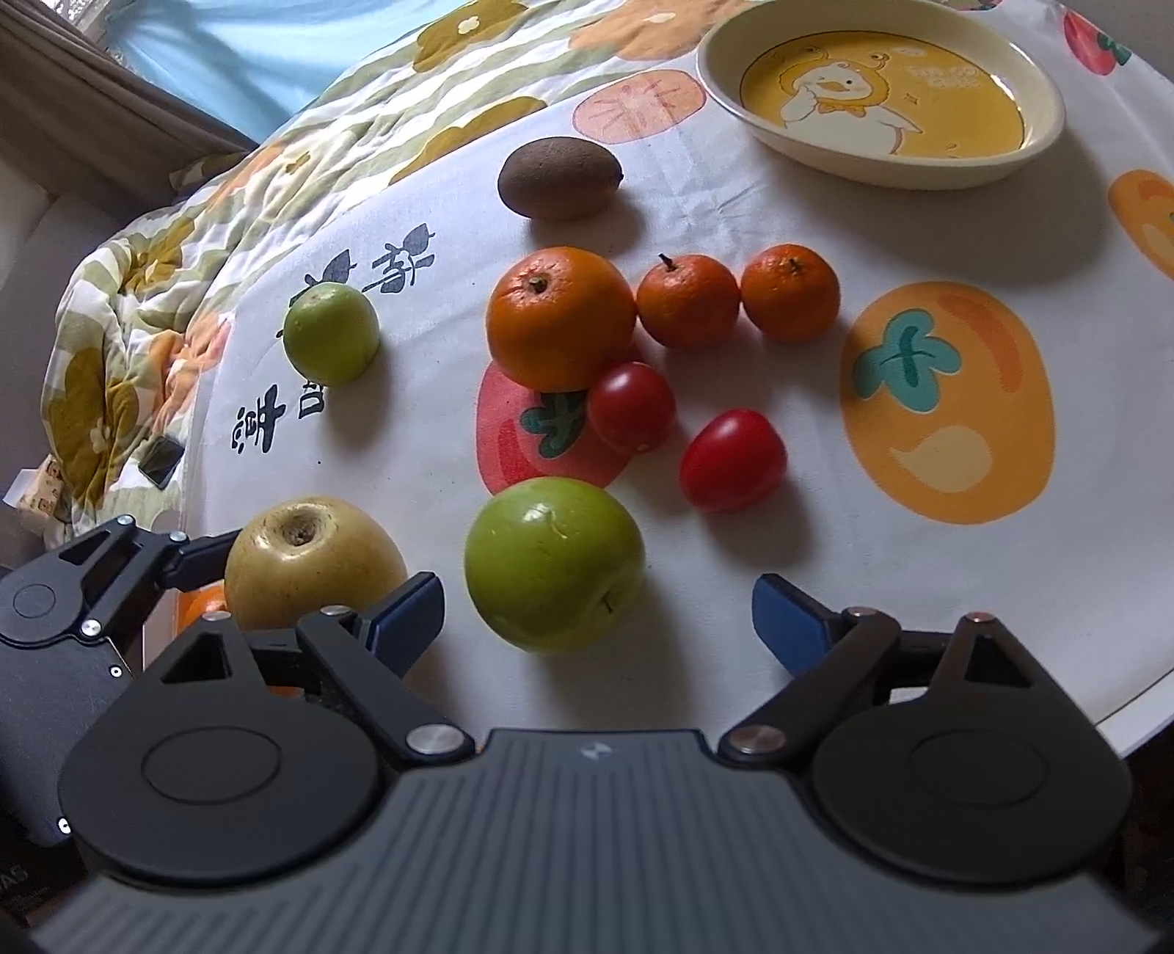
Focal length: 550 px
Operator: To check whether a tray fits between them, you run a ruler from the green apple toward the small green fruit at [331, 335]. Which way in the picture does it point, left or right?
Robot: left
Operator: If a radar at the camera scanned the scene, which of the small green fruit at [331, 335] or the green apple would give the longer echo delay?
Robot: the small green fruit
Operator: When a scanner sweeps this picture from top to bottom, does it reach the green apple earlier than the small green fruit at [331, 335]?
Robot: no
Operator: To get the small green fruit at [331, 335] centred in the shot as soon as possible, should the camera turn left or right?
Robot: left
Operator: Turning the camera which way, left or right, would succeed in moving the cream bowl at [881, 96] toward the centre of the frame?
Robot: right
Operator: Would a gripper entering from the left border of the photo reach the cream bowl at [881, 96] sooner than one entering from the right border?
Robot: no
